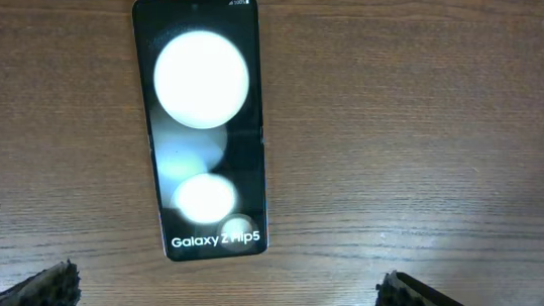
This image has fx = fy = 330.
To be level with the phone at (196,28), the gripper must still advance 0.13 metres.
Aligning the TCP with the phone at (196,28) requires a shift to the left.
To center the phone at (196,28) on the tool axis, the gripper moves 0.02 metres left and 0.06 metres up.
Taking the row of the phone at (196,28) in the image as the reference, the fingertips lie below it.
